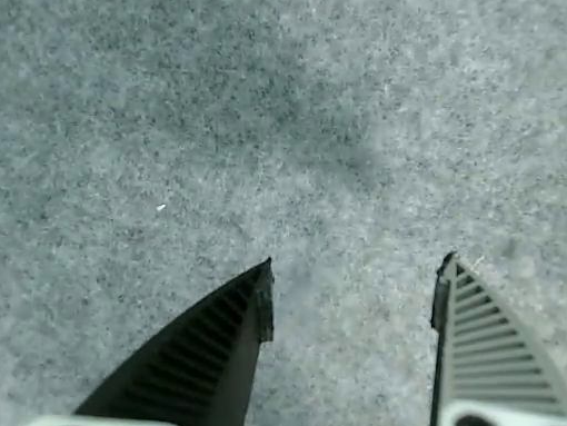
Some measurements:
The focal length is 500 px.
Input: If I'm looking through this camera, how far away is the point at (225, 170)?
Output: Approximately 15.7 cm.
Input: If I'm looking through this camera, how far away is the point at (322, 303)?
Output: Approximately 16.1 cm.
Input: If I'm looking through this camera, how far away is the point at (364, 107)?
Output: Approximately 14.9 cm.
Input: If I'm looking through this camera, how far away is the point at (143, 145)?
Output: Approximately 16.0 cm.
